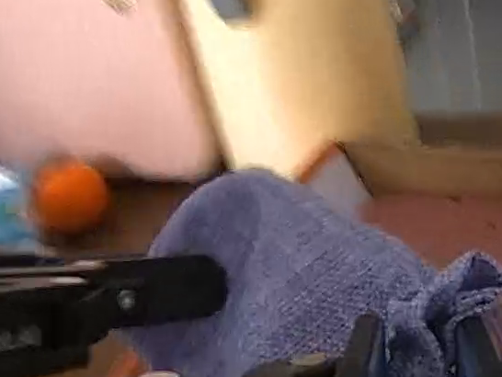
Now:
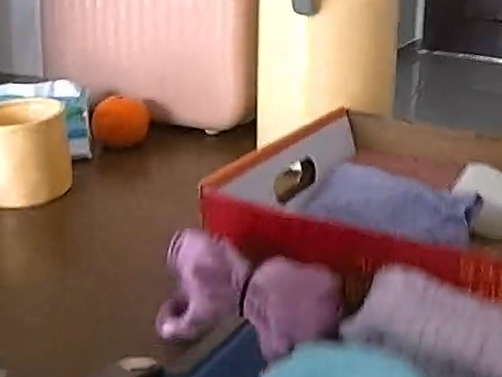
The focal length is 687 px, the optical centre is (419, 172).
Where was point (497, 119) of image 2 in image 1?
out of view
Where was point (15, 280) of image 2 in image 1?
out of view
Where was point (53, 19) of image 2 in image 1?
out of view
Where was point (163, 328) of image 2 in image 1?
out of view
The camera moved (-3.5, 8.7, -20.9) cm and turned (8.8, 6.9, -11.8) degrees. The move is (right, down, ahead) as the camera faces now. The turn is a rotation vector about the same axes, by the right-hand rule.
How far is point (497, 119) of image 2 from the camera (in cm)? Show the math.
In image 1: out of view, so can't triangulate
Depth by eye ≈ 357.8 cm
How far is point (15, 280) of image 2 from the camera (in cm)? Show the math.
In image 1: out of view, so can't triangulate
Depth by eye ≈ 42.5 cm
